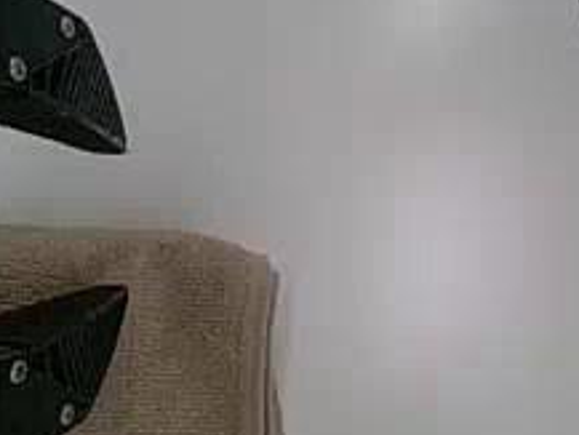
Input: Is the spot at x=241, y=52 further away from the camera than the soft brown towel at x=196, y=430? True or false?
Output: true
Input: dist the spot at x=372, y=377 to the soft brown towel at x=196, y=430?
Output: 9.6 cm
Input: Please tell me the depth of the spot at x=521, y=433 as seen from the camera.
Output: 30.0 cm
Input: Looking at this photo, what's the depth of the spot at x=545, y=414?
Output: 31.3 cm
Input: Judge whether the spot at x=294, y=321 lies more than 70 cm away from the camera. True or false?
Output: false
